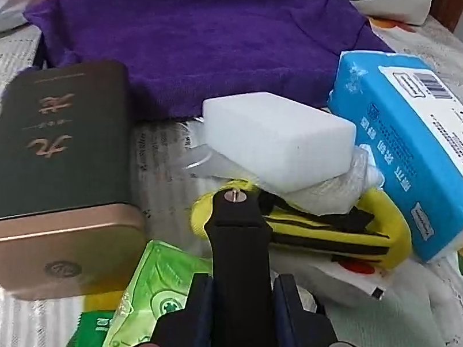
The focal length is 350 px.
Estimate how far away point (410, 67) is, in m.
0.249
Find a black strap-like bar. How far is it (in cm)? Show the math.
Location: (239, 256)
Edges: (213, 282), (271, 280)
Span in the image = √((271 − 213)² + (282 − 280)²) = 58 px
Real span ≈ 2.0 cm
Distance = focal length × real span / span in the image = 350 × 2.0 / 58 = 12.1 cm
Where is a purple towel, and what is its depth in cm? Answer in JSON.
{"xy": [202, 43], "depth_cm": 32.3}
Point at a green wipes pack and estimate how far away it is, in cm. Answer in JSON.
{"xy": [156, 290], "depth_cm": 13.2}
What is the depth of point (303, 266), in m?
0.147
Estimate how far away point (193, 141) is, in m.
0.246
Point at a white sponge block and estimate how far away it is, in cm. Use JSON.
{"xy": [277, 135], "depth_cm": 16.3}
